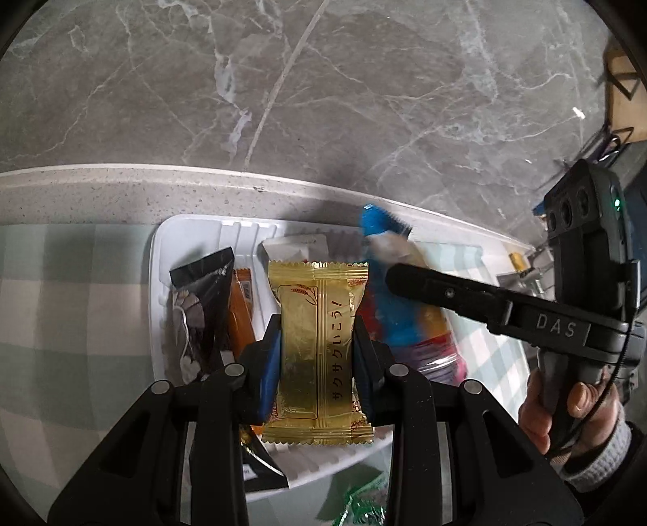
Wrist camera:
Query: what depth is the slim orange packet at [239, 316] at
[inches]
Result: About 6.1 inches.
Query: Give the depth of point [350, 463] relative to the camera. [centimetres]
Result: About 12.5 centimetres.
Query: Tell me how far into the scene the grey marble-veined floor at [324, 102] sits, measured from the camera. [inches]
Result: About 5.5 inches.
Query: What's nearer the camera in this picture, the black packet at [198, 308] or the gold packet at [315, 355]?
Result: The gold packet.
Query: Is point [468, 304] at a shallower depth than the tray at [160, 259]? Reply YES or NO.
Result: YES.
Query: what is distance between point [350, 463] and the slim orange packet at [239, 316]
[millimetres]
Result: About 127 millimetres.
